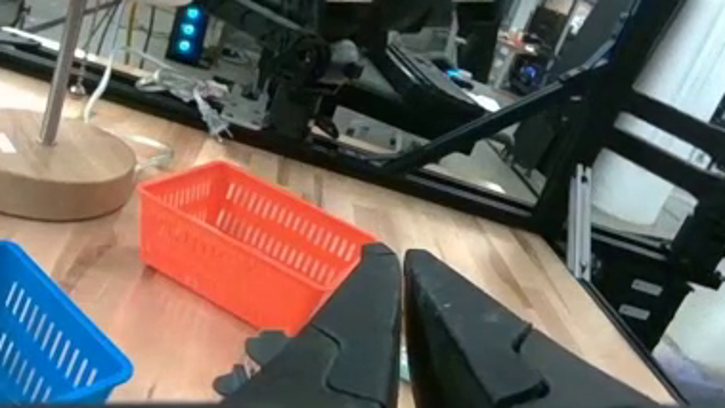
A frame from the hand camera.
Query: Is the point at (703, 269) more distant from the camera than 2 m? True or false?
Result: false
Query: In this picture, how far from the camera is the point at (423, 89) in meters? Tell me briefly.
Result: The depth is 1.027 m.
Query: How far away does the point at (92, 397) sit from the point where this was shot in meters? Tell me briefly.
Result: Roughly 0.251 m from the viewpoint.
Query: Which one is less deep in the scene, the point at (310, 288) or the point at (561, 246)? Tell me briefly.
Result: The nearer one is the point at (310, 288).
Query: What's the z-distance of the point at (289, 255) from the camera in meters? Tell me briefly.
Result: The depth is 0.517 m.
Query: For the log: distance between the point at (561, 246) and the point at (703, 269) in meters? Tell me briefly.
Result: It's about 0.219 m.
